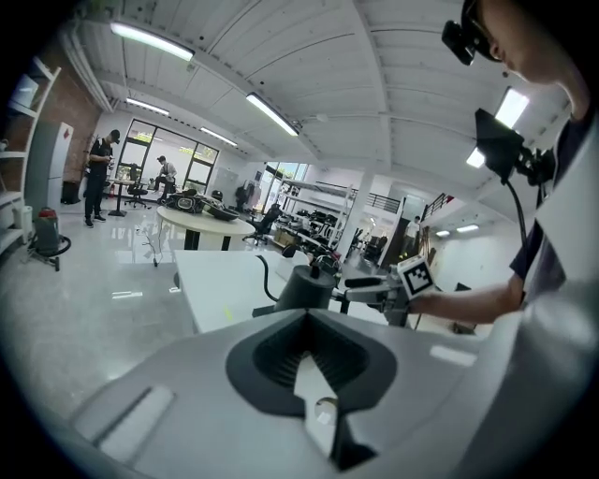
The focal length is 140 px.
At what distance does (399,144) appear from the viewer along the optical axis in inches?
77.17

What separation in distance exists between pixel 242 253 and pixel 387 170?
3364 mm

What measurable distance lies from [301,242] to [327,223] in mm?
764

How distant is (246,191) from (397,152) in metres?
4.856

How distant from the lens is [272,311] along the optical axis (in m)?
0.358

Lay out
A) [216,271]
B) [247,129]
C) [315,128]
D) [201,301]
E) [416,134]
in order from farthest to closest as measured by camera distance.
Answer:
[247,129] > [315,128] > [416,134] > [216,271] > [201,301]

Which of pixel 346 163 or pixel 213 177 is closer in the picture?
pixel 346 163

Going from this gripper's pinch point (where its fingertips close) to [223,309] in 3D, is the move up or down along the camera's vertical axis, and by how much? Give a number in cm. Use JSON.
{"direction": "down", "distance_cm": 13.3}

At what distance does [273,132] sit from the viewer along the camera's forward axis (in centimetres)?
303.8

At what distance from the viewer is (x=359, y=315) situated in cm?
51.1

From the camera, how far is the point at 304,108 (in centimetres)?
191.5

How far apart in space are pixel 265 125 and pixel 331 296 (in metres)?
3.890

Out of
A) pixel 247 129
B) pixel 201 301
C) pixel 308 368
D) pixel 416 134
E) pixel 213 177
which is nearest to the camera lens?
pixel 308 368

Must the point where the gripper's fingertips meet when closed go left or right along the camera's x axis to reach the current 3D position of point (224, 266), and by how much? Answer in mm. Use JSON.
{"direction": "left", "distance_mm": 333}

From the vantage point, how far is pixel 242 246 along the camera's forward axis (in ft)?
9.612

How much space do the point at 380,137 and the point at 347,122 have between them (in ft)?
2.175

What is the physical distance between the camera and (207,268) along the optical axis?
462mm

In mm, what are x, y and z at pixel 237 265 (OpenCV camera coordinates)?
(-289, 114, 582)

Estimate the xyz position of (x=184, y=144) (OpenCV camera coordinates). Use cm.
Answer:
(-381.3, -307.2, 324.1)

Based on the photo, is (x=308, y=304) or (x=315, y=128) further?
(x=315, y=128)

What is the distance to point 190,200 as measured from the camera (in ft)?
3.588

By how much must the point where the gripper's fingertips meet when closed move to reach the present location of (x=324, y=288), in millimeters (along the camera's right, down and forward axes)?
(35, 47, 165)

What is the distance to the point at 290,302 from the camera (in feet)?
0.931

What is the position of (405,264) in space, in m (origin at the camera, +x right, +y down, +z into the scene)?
(0.220, 0.053, 0.261)

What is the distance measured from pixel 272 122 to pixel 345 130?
5.311ft

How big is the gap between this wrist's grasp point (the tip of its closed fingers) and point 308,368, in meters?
0.260

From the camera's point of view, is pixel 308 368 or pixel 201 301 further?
pixel 201 301
